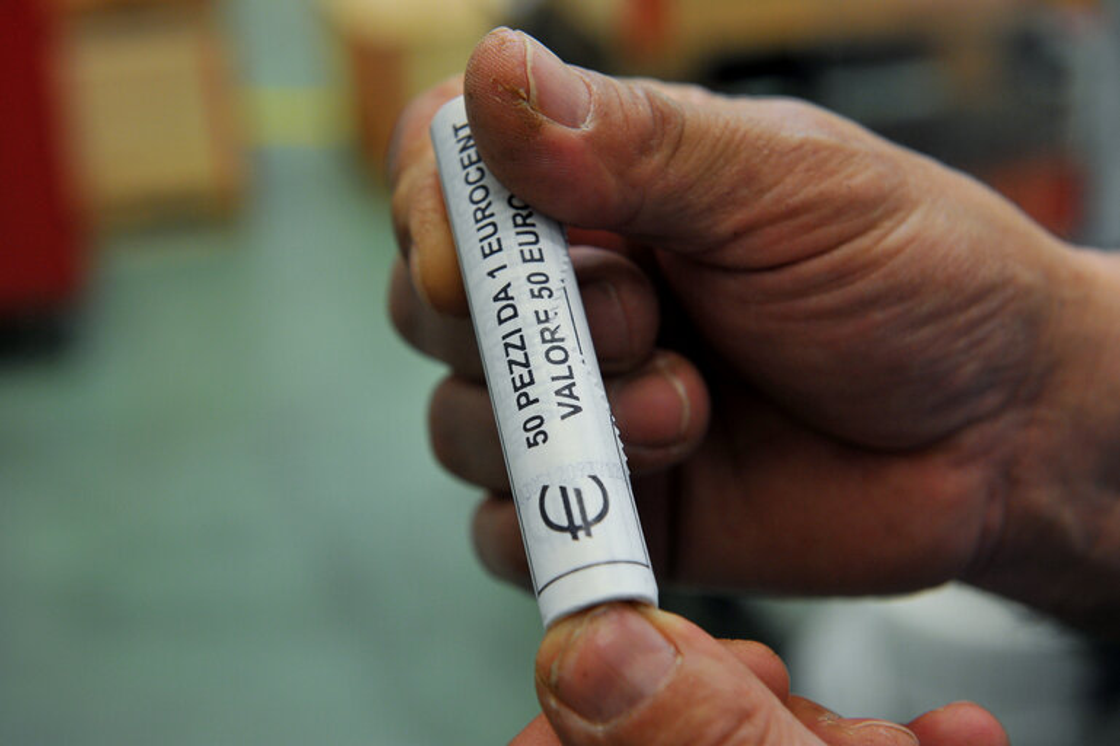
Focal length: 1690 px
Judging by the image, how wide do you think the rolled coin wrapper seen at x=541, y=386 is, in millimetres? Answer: 16 millimetres
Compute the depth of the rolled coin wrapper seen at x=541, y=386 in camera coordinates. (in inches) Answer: 9.5 inches
